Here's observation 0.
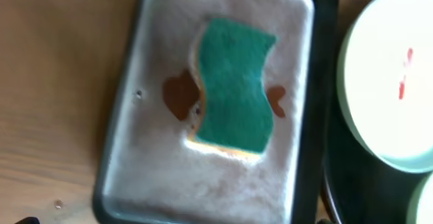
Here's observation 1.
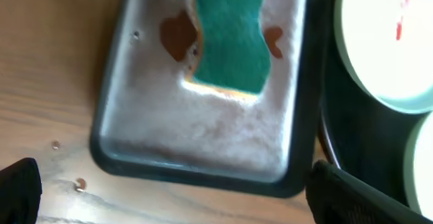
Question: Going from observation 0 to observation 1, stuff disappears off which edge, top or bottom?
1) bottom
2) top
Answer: 2)

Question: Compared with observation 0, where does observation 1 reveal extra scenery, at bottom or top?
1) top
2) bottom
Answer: 2)

